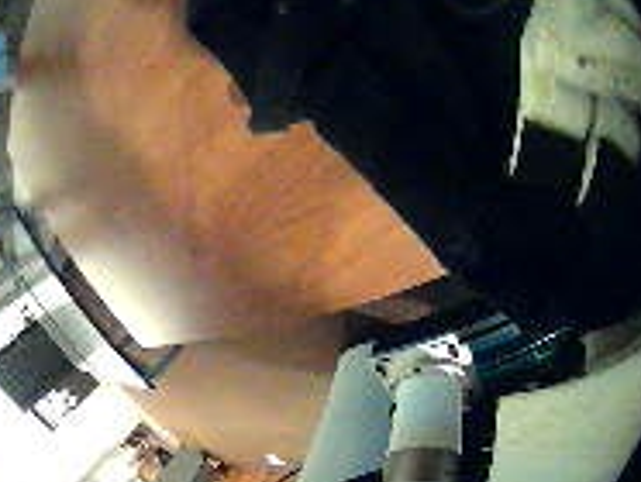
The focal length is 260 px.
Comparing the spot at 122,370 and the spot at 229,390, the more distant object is the spot at 229,390.
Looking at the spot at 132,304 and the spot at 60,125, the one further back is the spot at 132,304.
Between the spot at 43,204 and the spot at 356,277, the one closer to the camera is the spot at 356,277.
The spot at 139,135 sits 21.6 cm from the camera.
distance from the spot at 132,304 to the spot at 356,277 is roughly 41.7 cm
